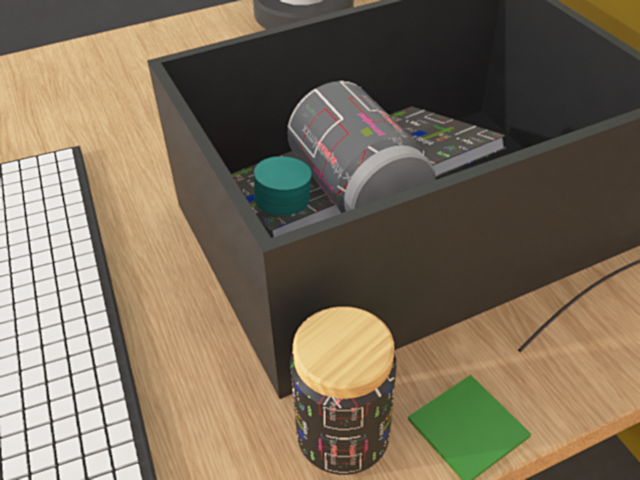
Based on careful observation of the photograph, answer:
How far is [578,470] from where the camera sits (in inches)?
53.85

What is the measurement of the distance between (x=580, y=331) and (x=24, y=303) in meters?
0.484

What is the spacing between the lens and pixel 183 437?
0.546 meters

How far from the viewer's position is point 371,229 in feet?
1.581

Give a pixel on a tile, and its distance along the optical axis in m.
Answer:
(469, 428), 0.541 m

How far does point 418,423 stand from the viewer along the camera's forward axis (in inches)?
21.44

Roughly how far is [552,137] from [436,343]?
273mm

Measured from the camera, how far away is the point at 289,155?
68.1 cm

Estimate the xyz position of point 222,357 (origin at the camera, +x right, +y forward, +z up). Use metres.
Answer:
(-0.082, 0.599, -0.099)

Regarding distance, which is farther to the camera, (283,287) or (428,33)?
(428,33)

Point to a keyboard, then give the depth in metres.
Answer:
[62,333], 0.600 metres

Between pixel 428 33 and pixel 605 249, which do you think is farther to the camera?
pixel 428 33

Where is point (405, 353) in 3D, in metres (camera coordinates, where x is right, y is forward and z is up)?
(0.072, 0.598, -0.096)

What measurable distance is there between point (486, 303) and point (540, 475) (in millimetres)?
887

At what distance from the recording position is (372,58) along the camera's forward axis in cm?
71.3

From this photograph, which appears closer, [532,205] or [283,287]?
[283,287]

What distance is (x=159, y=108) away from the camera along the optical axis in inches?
25.15

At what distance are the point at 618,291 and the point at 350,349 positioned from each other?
31.0 cm

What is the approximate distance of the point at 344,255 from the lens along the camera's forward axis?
0.487m
